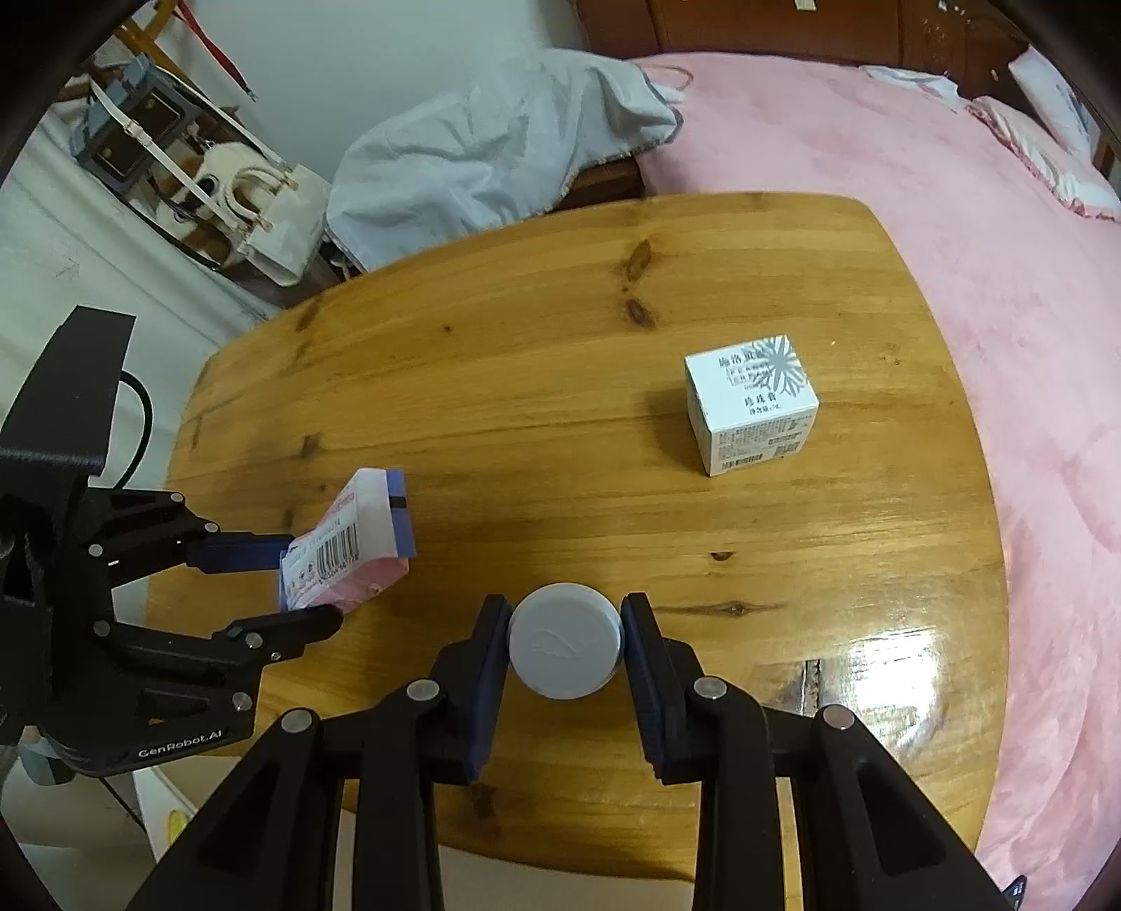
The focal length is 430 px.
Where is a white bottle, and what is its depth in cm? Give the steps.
Pixel: (565, 652)
Endpoints: (507, 641), (623, 641)
Apparent size = 623 − 507 = 116 px
Physical size ≈ 2.4 cm
Depth = focal length × physical size / apparent size = 430 × 2.4 / 116 = 8.9 cm
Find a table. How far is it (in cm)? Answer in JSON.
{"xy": [524, 386], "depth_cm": 20.2}
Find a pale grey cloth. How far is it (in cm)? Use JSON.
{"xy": [491, 162], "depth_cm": 48.2}
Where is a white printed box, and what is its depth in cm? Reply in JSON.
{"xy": [754, 413], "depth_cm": 12.7}
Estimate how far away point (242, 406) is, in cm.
28.9
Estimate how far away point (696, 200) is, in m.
0.214
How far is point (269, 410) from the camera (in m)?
0.270
